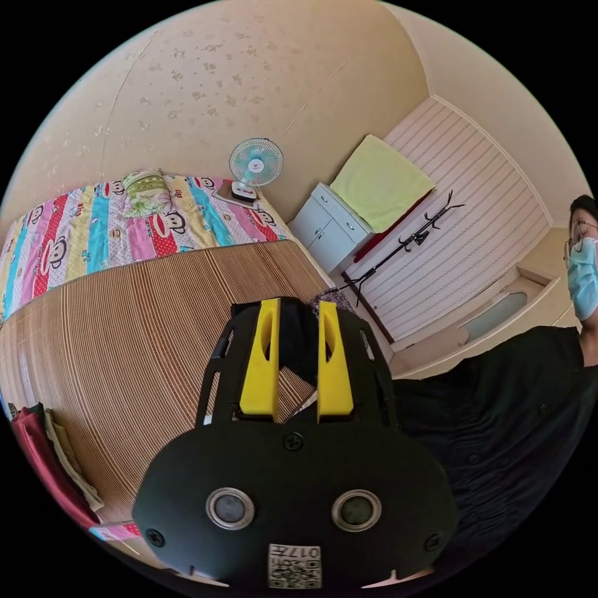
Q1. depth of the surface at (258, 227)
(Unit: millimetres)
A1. approx. 1192 millimetres

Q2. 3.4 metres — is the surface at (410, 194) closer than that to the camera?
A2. yes

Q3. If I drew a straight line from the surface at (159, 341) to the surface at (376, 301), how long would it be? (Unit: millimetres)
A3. approx. 2696 millimetres

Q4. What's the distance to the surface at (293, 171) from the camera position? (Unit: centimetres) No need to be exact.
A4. approx. 172 centimetres

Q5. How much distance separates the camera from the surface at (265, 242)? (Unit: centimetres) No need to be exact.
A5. approx. 115 centimetres

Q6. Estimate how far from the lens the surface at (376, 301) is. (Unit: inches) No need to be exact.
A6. approx. 102 inches

